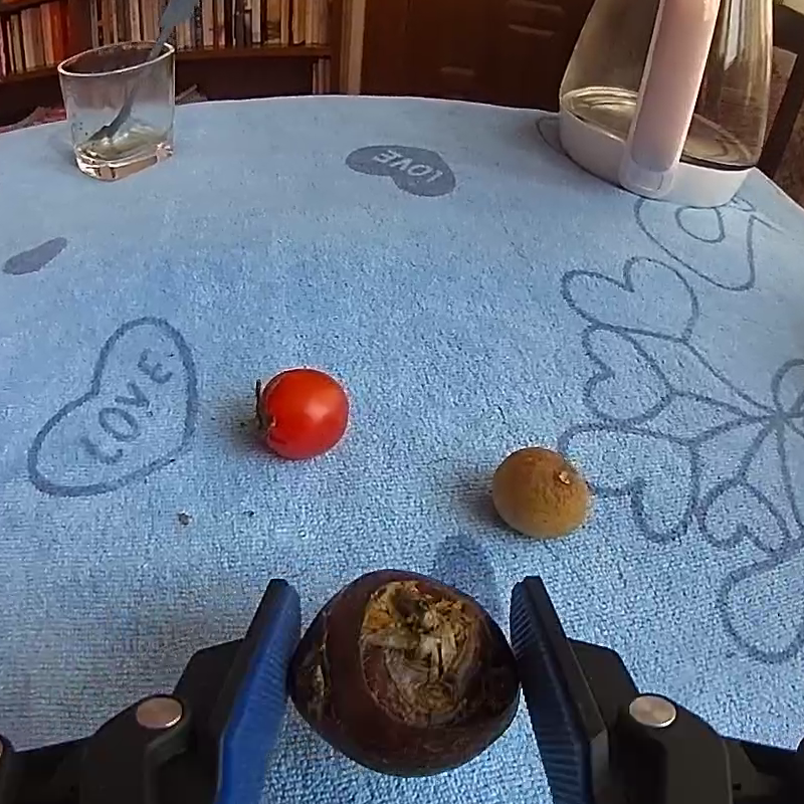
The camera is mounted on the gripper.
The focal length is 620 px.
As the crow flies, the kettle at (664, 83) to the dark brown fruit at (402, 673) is 32.2 centimeters.
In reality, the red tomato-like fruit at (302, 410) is 2.7 centimeters wide.
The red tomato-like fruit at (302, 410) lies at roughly 17.7 centimeters from the camera.
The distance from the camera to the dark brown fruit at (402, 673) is 9.8 centimeters.
